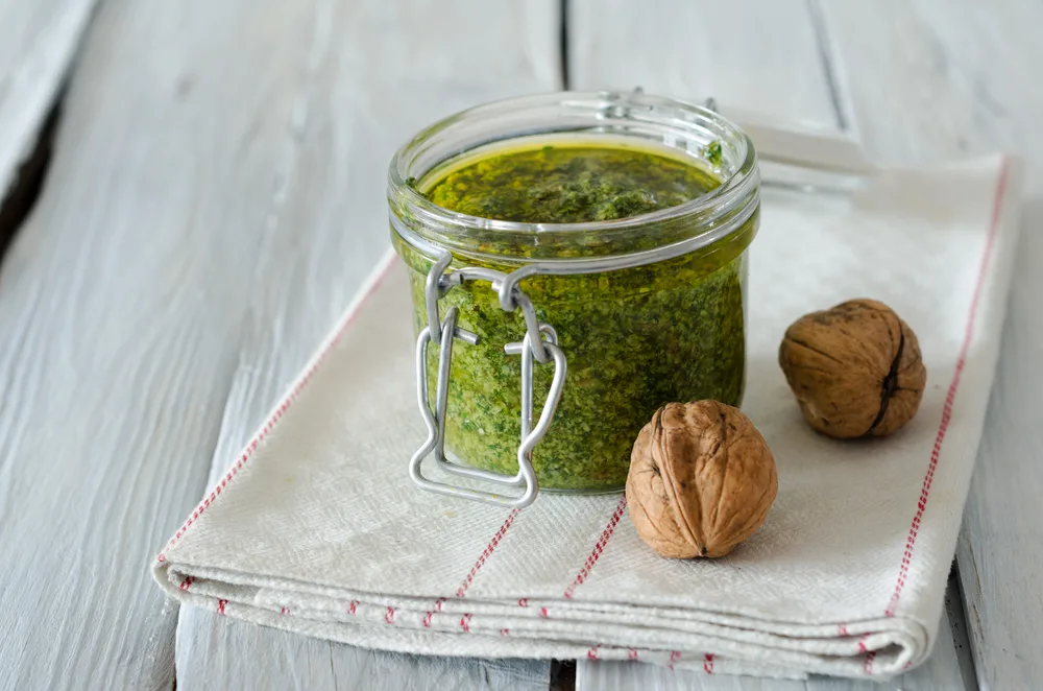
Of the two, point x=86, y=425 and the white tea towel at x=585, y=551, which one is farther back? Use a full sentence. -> Given point x=86, y=425 and the white tea towel at x=585, y=551, the farther one from the lens is point x=86, y=425.
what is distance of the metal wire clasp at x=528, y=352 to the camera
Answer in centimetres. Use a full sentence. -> The metal wire clasp at x=528, y=352 sits 44.6 centimeters from the camera.
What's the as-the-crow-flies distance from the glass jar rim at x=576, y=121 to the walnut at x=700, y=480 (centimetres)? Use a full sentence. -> The direct distance between the glass jar rim at x=576, y=121 and the walnut at x=700, y=480 works out to 14.0 centimeters.
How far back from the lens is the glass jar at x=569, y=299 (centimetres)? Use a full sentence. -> The distance between the camera and the glass jar at x=569, y=299 comes out to 45.4 centimeters.
